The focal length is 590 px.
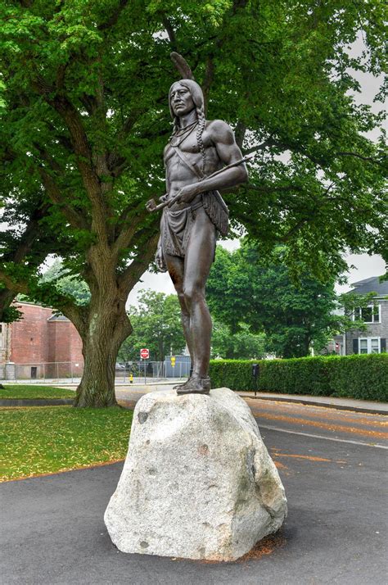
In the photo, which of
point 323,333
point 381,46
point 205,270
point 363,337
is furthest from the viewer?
point 363,337

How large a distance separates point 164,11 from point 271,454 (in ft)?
33.1

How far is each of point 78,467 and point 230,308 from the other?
3732cm

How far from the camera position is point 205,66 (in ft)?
49.8

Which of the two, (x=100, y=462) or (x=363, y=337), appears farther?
(x=363, y=337)

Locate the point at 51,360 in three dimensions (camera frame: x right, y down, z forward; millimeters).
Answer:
(-16162, 7641, 67312)

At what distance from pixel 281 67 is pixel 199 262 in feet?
33.3

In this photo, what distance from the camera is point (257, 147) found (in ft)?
61.9

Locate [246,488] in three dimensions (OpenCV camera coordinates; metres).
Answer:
(0.42, 1.54, 4.68)

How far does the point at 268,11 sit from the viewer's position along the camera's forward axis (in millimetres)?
14992

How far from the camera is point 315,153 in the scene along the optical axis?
61.0 feet

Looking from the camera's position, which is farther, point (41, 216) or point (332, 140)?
point (41, 216)

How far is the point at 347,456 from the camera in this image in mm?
9484

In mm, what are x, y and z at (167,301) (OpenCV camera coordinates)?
(-2910, 940, 65062)

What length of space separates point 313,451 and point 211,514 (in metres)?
5.69

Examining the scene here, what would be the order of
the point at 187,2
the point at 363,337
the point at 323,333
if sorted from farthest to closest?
1. the point at 363,337
2. the point at 323,333
3. the point at 187,2

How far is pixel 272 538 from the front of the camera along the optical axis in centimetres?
498

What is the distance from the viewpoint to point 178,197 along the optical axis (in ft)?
18.0

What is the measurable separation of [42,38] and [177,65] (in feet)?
22.2

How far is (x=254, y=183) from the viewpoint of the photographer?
1906cm

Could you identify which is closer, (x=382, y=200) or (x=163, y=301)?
(x=382, y=200)

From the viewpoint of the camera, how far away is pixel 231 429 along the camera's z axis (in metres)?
4.75

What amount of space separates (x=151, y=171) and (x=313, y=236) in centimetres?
787
